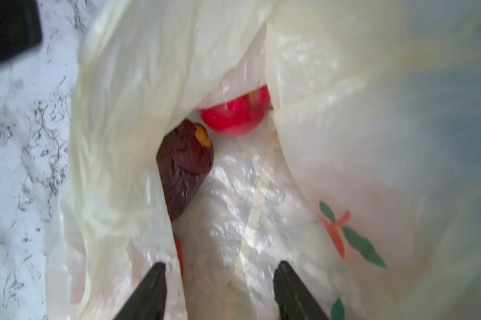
How far vertically does the dark purple wrinkled fruit located at (183, 163) sit from the gripper's forward line, in the gripper's own frame? (in cm) Leave out the unit. Count down as positive. -0.7
Say whether the apple located at (234, 112) is less than 20 centimeters from the pincer tips. yep
left or right of the jaws: the dark purple wrinkled fruit located at (183, 163) left
How far is the dark purple wrinkled fruit located at (183, 163) in front of your fingers, counting only the gripper's forward direction? (in cm) Leave out the unit. 7.7
